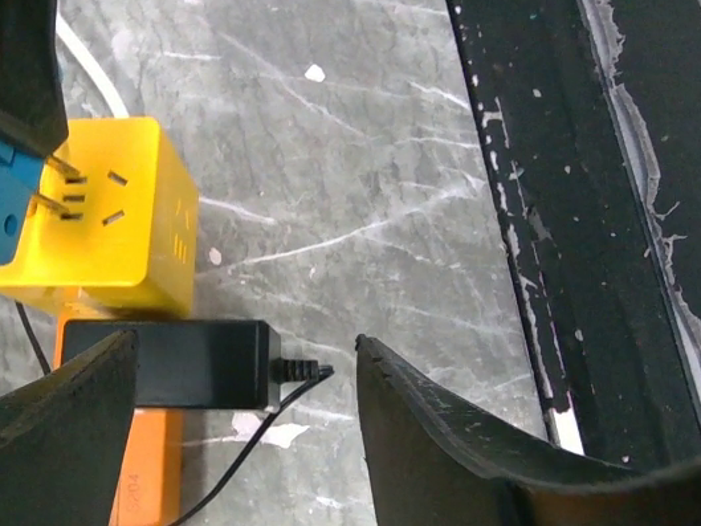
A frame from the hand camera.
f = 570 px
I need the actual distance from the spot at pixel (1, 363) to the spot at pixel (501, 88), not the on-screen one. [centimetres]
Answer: Roughly 27.6 centimetres in a straight line.
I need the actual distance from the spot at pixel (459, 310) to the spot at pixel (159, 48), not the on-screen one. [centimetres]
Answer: Roughly 20.3 centimetres in a straight line.
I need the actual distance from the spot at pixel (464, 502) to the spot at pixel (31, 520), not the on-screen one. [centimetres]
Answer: Roughly 6.1 centimetres in a straight line.
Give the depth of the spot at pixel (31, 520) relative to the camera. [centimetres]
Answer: 7.7 centimetres from the camera.
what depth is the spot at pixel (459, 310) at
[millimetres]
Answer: The depth is 268 millimetres.
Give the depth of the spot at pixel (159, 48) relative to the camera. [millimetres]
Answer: 293 millimetres from the camera.
